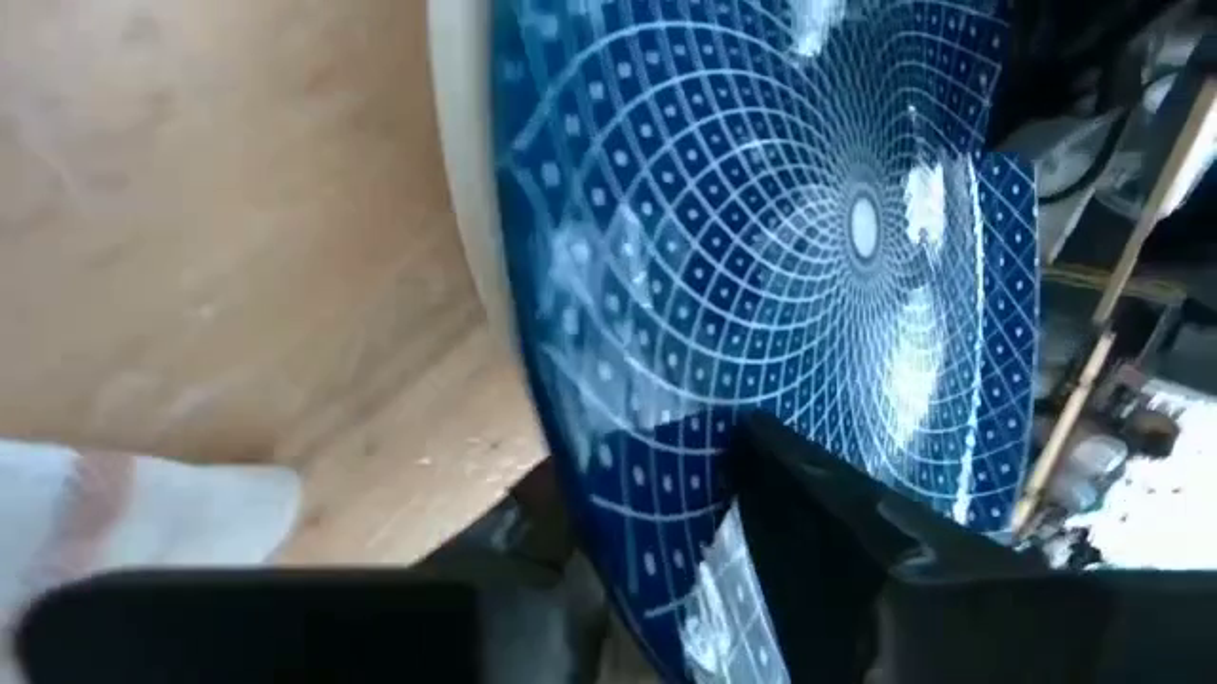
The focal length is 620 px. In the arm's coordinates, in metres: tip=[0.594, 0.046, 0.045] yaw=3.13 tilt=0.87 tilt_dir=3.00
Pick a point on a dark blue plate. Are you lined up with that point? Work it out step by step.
Dark blue plate: pixel (771, 228)
Where the gripper would land if lowered vertically: (508, 369)
Offset right in the image: about 0.028 m
Offset up in the image: about 0.033 m
Image right, in the arm's axes = (cos(yaw), sin(yaw)) = (cos(3.13), sin(3.13)) = (-1.000, 0.012)
Image up, in the arm's axes = (-sin(yaw), cos(yaw)) = (-0.012, -1.000)
Move = offset right * image right + offset up * image up = 0.028 * (-1.000, 0.012) + 0.033 * (-0.012, -1.000) = (-0.028, -0.033) m
New position = tip + move = (0.594, 0.046) + (-0.028, -0.033) = (0.566, 0.013) m
Distance to move = sqrt((-0.028)^2 + (-0.033)^2) = 0.043 m
Lined up (within 0.02 m)? 0.043 >= 0.02, so no
